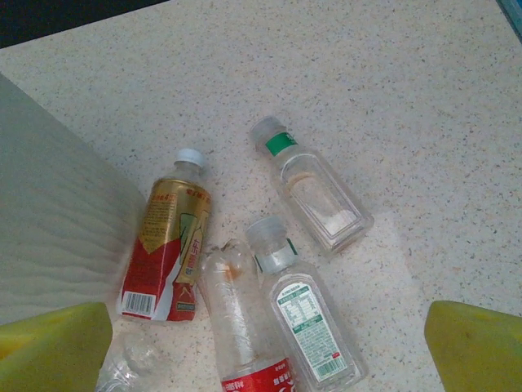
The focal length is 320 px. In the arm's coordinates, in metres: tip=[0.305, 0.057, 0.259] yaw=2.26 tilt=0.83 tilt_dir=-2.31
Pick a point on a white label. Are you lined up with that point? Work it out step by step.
White label: pixel (298, 304)
Spot straight below the gripper: (300, 318)
Gap right in the image ≈ -0.002 m
Gap up in the image ≈ 0.012 m
Image right, in the arm's axes = (cos(yaw), sin(yaw)) = (cos(2.26), sin(2.26)) = (-0.636, 0.772)
Image up, in the arm's axes = (-sin(yaw), cos(yaw)) = (-0.772, -0.636)
Move = gap right × image right + gap up × image up = -0.002 × (-0.636, 0.772) + 0.012 × (-0.772, -0.636) = (-0.008, -0.009) m
New position = tip + move = (0.305, 0.057) + (-0.008, -0.009) = (0.297, 0.048) m
Distance to move = √((-0.008)² + (-0.009)²) = 0.012 m
Lined up (within 0.02 m)? 0.012 < 0.02, so yes
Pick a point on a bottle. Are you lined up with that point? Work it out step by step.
Bottle: pixel (327, 363)
Spot straight below the gripper: (300, 318)
Gap right in the image ≈ 0.020 m
Gap up in the image ≈ -0.034 m
Image right, in the arm's axes = (cos(yaw), sin(yaw)) = (cos(2.26), sin(2.26)) = (-0.636, 0.772)
Image up, in the arm's axes = (-sin(yaw), cos(yaw)) = (-0.772, -0.636)
Move = gap right × image right + gap up × image up = 0.020 × (-0.636, 0.772) + (-0.034) × (-0.772, -0.636) = (0.014, 0.037) m
New position = tip + move = (0.305, 0.057) + (0.014, 0.037) = (0.319, 0.094) m
Distance to move = √(0.014² + 0.037²) = 0.040 m
Lined up (within 0.02 m)? 0.040 ≥ 0.02, so no
